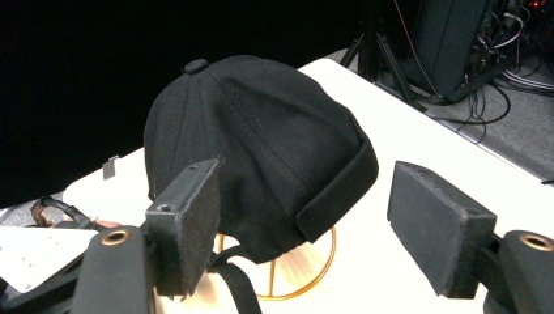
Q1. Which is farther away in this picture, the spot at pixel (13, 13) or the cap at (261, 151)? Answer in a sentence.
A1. Of the spot at pixel (13, 13) and the cap at (261, 151), the more distant from the viewpoint is the spot at pixel (13, 13).

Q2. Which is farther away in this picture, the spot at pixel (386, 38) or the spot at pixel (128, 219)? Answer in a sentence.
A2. Of the spot at pixel (386, 38) and the spot at pixel (128, 219), the more distant from the viewpoint is the spot at pixel (386, 38).

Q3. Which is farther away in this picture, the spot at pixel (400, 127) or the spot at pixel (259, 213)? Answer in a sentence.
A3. Of the spot at pixel (400, 127) and the spot at pixel (259, 213), the more distant from the viewpoint is the spot at pixel (400, 127).

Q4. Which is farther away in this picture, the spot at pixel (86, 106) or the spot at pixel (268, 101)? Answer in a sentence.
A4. Of the spot at pixel (86, 106) and the spot at pixel (268, 101), the more distant from the viewpoint is the spot at pixel (86, 106).

